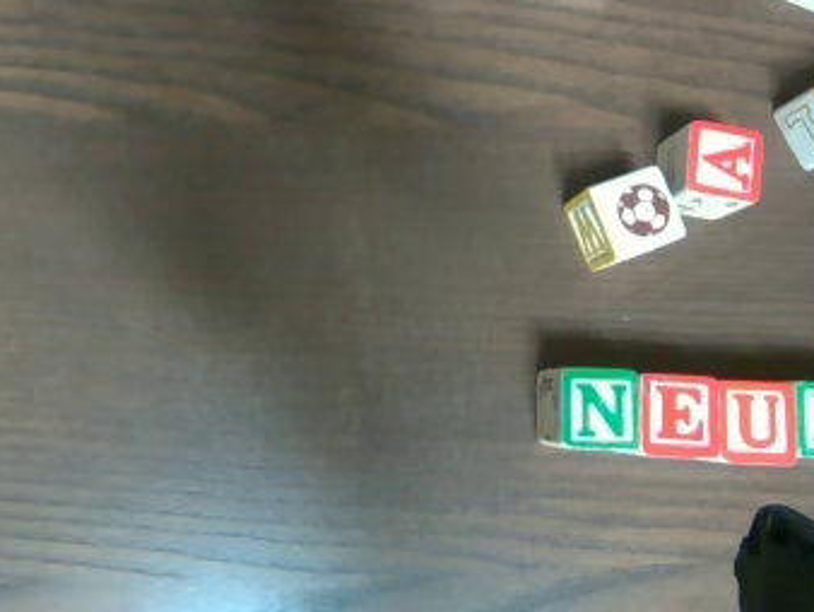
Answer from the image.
In this wrist-cam shot, is the red-faced cube located at [714, 153] on the left or the right side of the fingers? Right!
How much farther forward along the approach axis is the red-faced cube located at [714, 153] than the fingertips? Close to 22.5 cm.
